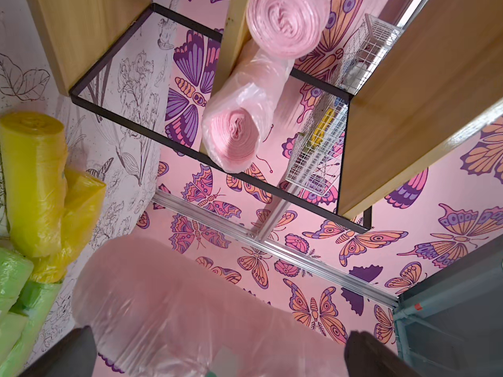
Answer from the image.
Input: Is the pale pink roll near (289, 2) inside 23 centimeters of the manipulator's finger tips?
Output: Yep.
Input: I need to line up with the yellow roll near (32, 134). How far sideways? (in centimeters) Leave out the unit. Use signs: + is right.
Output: -16
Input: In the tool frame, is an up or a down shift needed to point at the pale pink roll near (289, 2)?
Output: up
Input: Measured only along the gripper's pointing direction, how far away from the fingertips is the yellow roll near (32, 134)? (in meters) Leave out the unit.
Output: 0.17
